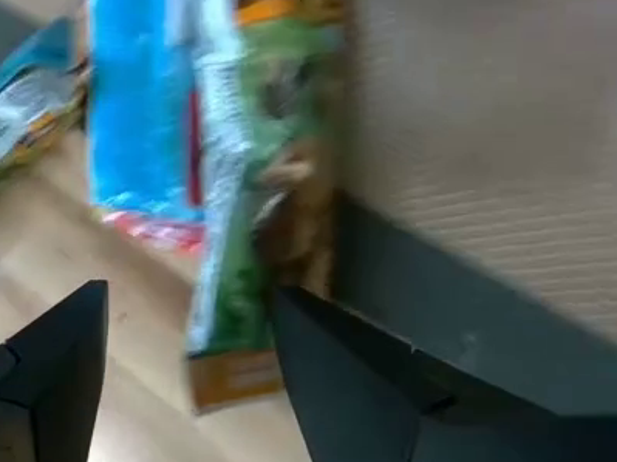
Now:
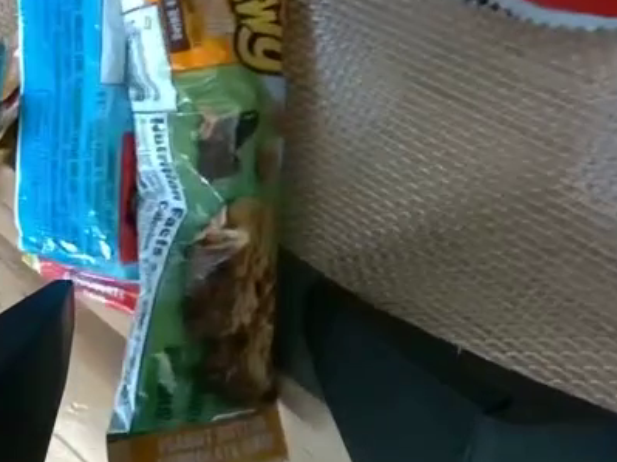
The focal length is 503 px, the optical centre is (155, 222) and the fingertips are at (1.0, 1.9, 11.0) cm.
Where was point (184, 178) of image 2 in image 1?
[250, 121]
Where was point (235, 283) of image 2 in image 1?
[297, 212]
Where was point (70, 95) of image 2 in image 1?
[140, 54]
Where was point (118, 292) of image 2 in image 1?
[186, 233]
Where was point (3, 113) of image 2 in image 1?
[77, 78]
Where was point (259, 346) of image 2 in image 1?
[318, 271]
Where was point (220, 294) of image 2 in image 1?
[282, 224]
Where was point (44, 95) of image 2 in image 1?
[116, 57]
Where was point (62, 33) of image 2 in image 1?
out of view
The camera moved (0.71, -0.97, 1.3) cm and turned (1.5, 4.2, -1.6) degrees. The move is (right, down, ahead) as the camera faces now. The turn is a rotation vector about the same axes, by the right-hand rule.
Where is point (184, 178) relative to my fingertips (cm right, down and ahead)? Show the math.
In image 1: (250, 121)
Lens distortion: small
Without the rotation = (250, 121) rotated by (-1.5, -4.2, 1.6) degrees = (214, 138)
Disparity in y = 138 - 178 = -40 px
Pixels from centre = 138 - 222 = -84 px
Depth = (focal length · move down - pixels from centre · move ahead) / disparity = (503 · (-0.97) - (-84) · 1.3) / (-40) = (-487.91 - (-109.2)) / (-40) = -378.71 / (-40) = 9.5 cm
Right of the camera = (x - centre x) · depth / focal length = (184 - 155) · 9.5 / 503 = 0.5 cm
Down from the camera = (y - centre y) · depth / focal length = (178 - 222) · 9.5 / 503 = -0.8 cm
Offset = (right, down, depth) - fingertips = (0.5, -0.8, 9.5) - (1.0, 1.9, 11.0) = (-0.5, -2.7, -1.5) cm
Would closing now pinch that exact spot? no
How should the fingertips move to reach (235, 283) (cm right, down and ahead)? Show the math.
In image 1: (297, 212)
Lens distortion: small
Without the rotation = (297, 212) rotated by (-1.5, -4.2, 1.6) degrees = (258, 229)
Disparity in y = 229 - 283 = -54 px
Pixels from centre = 229 - 222 = 7 px
Depth = (focal length · move down - pixels from centre · move ahead) / disparity = (503 · (-0.97) - 7 · 1.3) / (-54) = (-487.91 - 9.1) / (-54) = -497.01 / (-54) = 9.2 cm
Right of the camera = (x - centre x) · depth / focal length = (235 - 155) · 9.2 / 503 = 1.5 cm
Down from the camera = (y - centre y) · depth / focal length = (283 - 222) · 9.2 / 503 = 1.1 cm
Offset = (right, down, depth) - fingertips = (1.5, 1.1, 9.2) - (1.0, 1.9, 11.0) = (0.5, -0.8, -1.8) cm
Would closing now pinch that exact spot? maybe
